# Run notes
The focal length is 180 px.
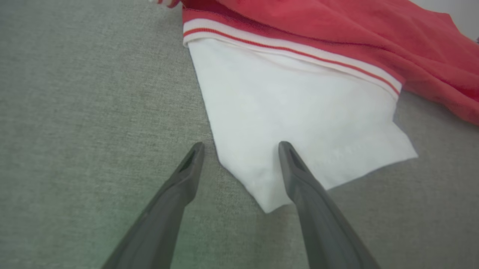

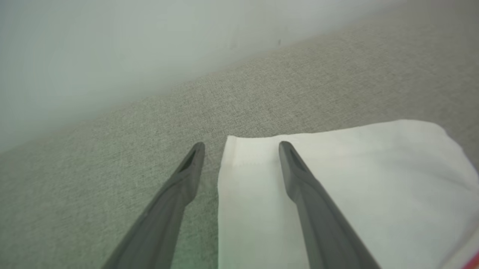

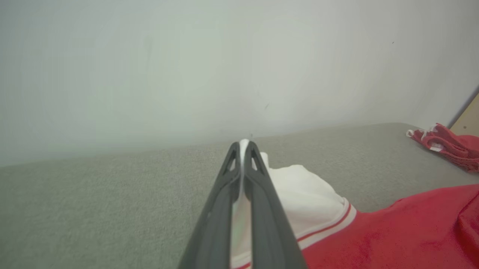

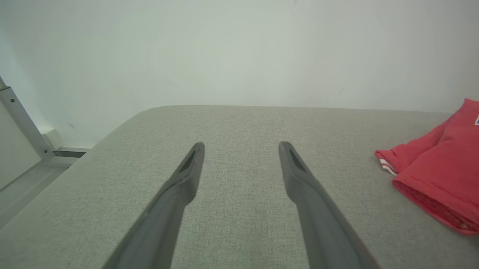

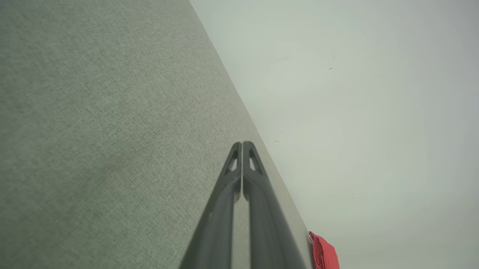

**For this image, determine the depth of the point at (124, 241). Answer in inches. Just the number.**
5.7

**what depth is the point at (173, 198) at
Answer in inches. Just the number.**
7.6

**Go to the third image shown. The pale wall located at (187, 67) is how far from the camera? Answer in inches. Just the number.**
15.1

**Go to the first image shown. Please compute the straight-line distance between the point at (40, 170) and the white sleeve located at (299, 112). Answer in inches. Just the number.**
5.9

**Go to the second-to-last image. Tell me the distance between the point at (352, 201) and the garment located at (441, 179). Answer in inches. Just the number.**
4.6

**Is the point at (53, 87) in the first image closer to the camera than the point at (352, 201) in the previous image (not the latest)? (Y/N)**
Y.

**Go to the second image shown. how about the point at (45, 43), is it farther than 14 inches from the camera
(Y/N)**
N.

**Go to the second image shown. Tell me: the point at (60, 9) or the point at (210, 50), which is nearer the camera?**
point at (60, 9)

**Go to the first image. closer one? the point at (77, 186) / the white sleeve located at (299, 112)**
point at (77, 186)

